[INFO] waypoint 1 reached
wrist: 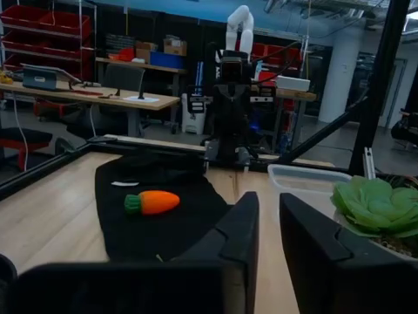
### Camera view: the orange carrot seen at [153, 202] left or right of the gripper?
left

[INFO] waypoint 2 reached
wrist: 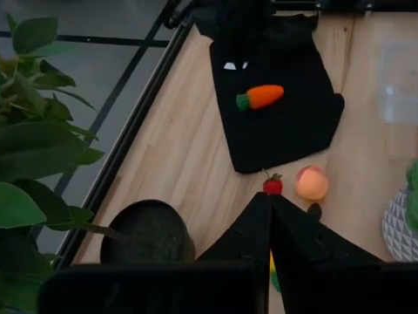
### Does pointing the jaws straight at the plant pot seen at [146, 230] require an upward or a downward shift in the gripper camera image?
down

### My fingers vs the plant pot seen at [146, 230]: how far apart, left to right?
14.8 centimeters to the left

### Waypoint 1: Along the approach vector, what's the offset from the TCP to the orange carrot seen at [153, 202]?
32.6 centimeters

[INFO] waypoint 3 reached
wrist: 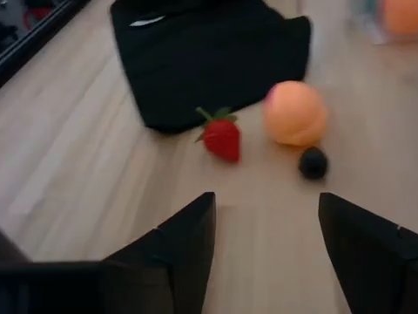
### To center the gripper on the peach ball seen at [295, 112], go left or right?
right

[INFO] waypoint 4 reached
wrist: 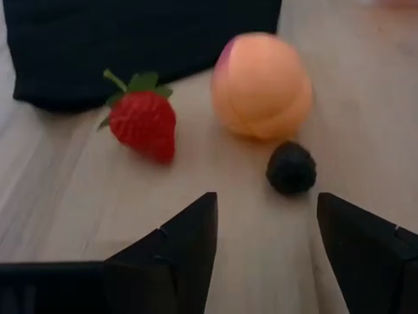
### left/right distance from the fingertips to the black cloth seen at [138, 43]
8.8 centimeters to the left

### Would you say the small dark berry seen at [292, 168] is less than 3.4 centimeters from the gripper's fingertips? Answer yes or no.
yes

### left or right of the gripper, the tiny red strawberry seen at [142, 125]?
left

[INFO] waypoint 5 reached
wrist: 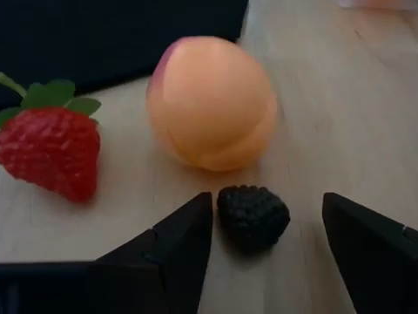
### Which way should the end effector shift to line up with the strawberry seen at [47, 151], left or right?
left

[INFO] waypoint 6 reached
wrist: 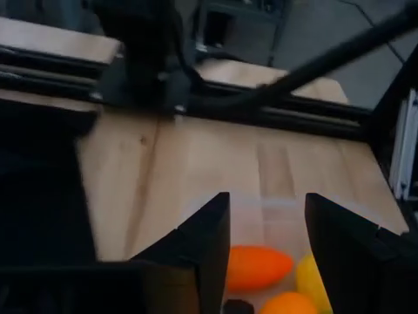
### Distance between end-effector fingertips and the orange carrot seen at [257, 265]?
14.7 centimeters

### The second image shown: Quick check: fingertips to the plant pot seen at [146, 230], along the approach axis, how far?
24.1 centimeters

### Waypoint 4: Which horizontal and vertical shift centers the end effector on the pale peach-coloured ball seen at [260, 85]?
0.3 centimeters to the left; 4.4 centimeters up

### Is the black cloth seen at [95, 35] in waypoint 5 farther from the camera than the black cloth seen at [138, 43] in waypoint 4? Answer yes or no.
no

